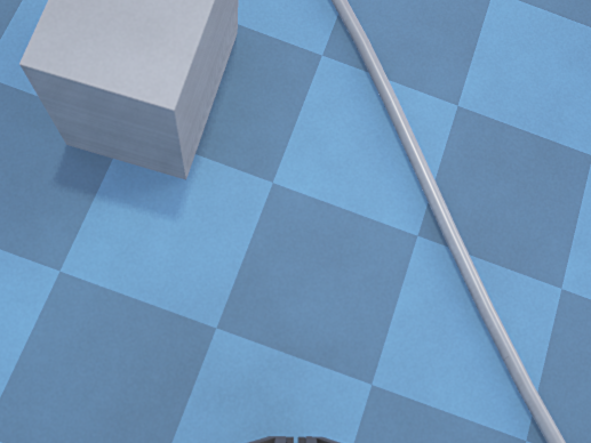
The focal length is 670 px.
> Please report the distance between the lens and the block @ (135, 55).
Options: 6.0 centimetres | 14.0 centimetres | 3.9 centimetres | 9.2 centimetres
14.0 centimetres
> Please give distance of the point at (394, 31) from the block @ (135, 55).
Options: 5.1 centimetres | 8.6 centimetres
8.6 centimetres
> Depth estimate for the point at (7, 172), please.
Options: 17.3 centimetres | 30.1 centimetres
17.3 centimetres
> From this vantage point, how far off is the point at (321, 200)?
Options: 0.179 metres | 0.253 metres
0.179 metres
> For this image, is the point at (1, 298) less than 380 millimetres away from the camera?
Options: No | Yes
Yes
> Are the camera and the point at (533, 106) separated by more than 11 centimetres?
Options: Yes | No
Yes
